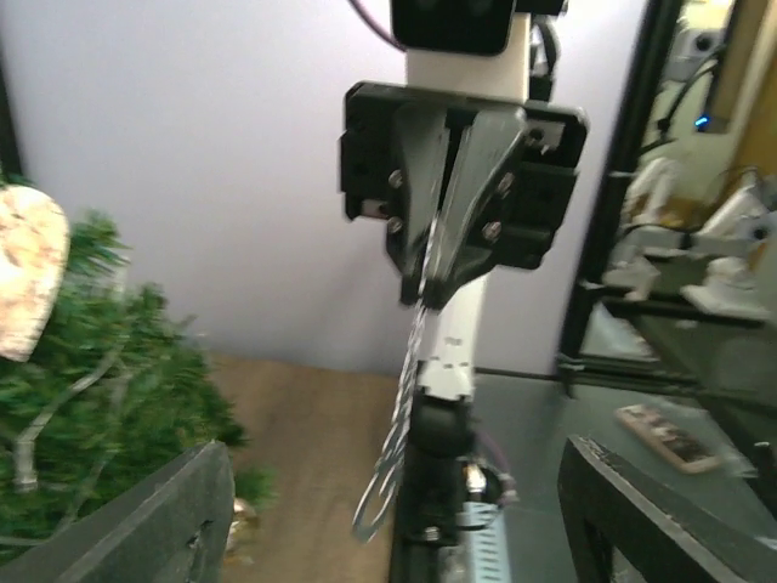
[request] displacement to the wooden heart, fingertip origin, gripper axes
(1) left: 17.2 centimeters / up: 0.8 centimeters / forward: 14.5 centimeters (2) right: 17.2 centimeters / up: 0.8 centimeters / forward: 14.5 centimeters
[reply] (1)
